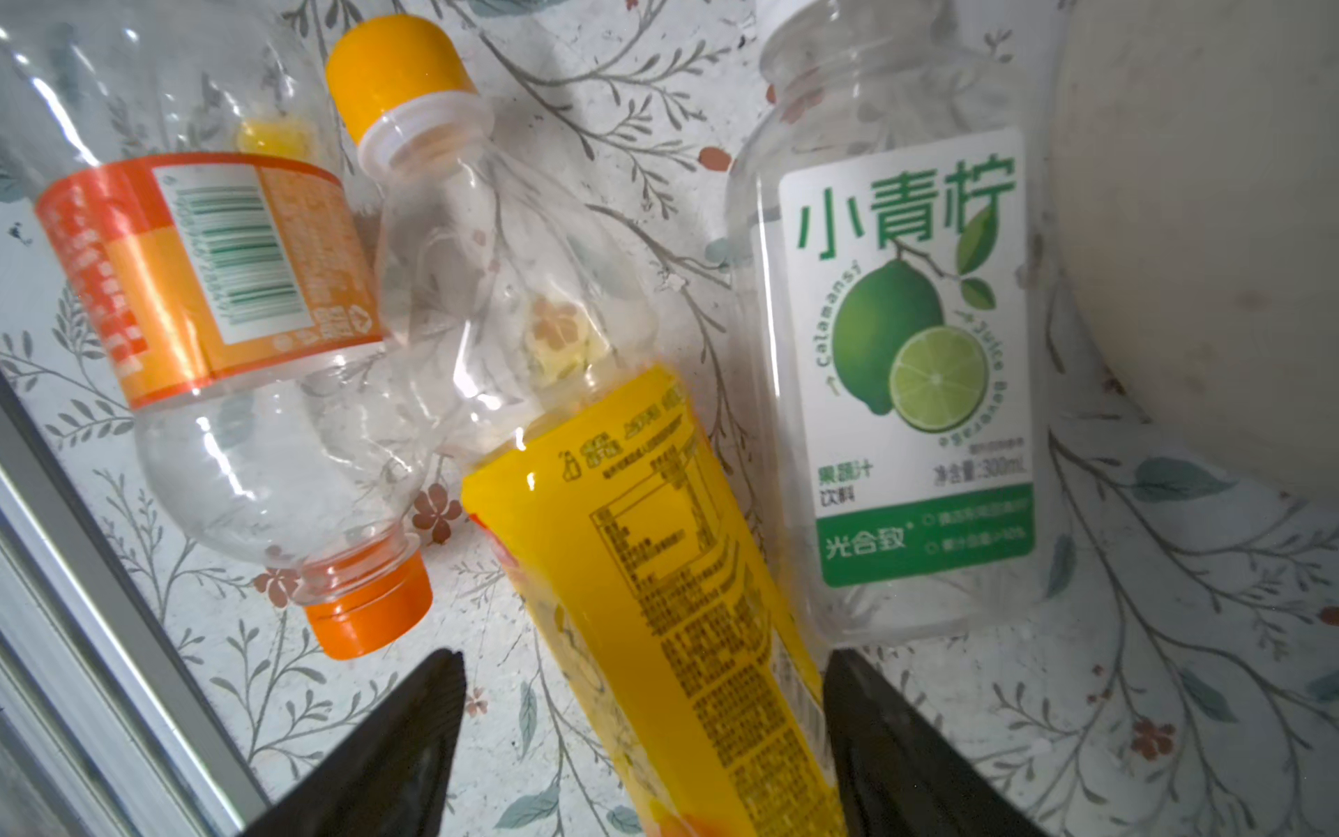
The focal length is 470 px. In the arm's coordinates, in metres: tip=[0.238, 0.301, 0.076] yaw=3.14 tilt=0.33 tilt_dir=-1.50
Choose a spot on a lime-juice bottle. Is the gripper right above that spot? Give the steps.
Lime-juice bottle: pixel (905, 363)
Spot straight below the gripper: (640, 658)
Offset right in the image ≈ 0.061 m
Offset up in the image ≈ 0.057 m
Image right, in the arm's axes = (cos(yaw), sin(yaw)) = (cos(3.14), sin(3.14)) = (-1.000, 0.002)
Image up, in the arm's axes = (-sin(yaw), cos(yaw)) = (-0.002, -1.000)
Move = offset right × image right + offset up × image up = 0.061 × (-1.000, 0.002) + 0.057 × (-0.002, -1.000) = (-0.061, -0.057) m
Target = tip + move = (0.238, 0.301) + (-0.061, -0.057) = (0.177, 0.244) m
Length of the move = √((-0.061)² + (-0.057)²) = 0.083 m
Lined up (within 0.02 m)? 0.083 ≥ 0.02, so no
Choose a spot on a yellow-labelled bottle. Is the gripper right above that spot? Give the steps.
Yellow-labelled bottle: pixel (637, 543)
Spot straight below the gripper: (640, 658)
Offset right in the image ≈ -0.001 m
Offset up in the image ≈ 0.023 m
Image right, in the arm's axes = (cos(yaw), sin(yaw)) = (cos(3.14), sin(3.14)) = (-1.000, 0.002)
Image up, in the arm's axes = (-sin(yaw), cos(yaw)) = (-0.002, -1.000)
Move = offset right × image right + offset up × image up = -0.001 × (-1.000, 0.002) + 0.023 × (-0.002, -1.000) = (0.001, -0.023) m
Target = tip + move = (0.238, 0.301) + (0.001, -0.023) = (0.239, 0.278) m
Length of the move = √(0.001² + (-0.023)²) = 0.023 m
Lined up (within 0.02 m)? 0.023 ≥ 0.02, so no
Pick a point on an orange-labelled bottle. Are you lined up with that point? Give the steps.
Orange-labelled bottle: pixel (217, 290)
Spot straight below the gripper: (640, 658)
Offset right in the image ≈ -0.086 m
Offset up in the image ≈ 0.072 m
Image right, in the arm's axes = (cos(yaw), sin(yaw)) = (cos(3.14), sin(3.14)) = (-1.000, 0.002)
Image up, in the arm's axes = (-sin(yaw), cos(yaw)) = (-0.002, -1.000)
Move = offset right × image right + offset up × image up = -0.086 × (-1.000, 0.002) + 0.072 × (-0.002, -1.000) = (0.086, -0.072) m
Target = tip + move = (0.238, 0.301) + (0.086, -0.072) = (0.324, 0.229) m
Length of the move = √(0.086² + (-0.072)²) = 0.112 m
Lined up (within 0.02 m)? 0.112 ≥ 0.02, so no
